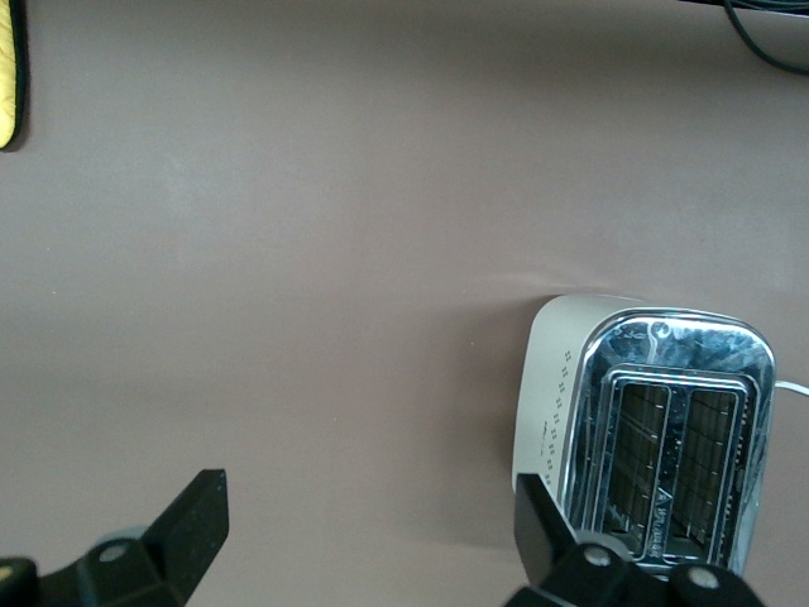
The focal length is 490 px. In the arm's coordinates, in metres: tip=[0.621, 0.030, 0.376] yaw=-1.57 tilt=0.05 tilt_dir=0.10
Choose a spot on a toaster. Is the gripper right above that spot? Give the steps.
Toaster: at (645, 407)
Going straight down, the gripper lands at: (396, 336)
Error right in the picture: about 0.200 m
Error up in the picture: about -0.039 m
Picture right, in the arm's axes = (cos(yaw), sin(yaw)) = (cos(-1.57), sin(-1.57)) = (0.001, -1.000)
Picture up, in the arm's axes = (-sin(yaw), cos(yaw)) = (1.000, 0.001)
Move = error right * picture right + error up * picture up = 0.200 * (0.001, -1.000) + (-0.039) * (1.000, 0.001) = (-0.039, -0.200) m
Target = tip + move = (0.621, 0.030) + (-0.039, -0.200) = (0.582, -0.170) m
Distance to move = sqrt((-0.039)^2 + (-0.200)^2) = 0.204 m
Lined up (within 0.02 m)? 0.204 >= 0.02, so no
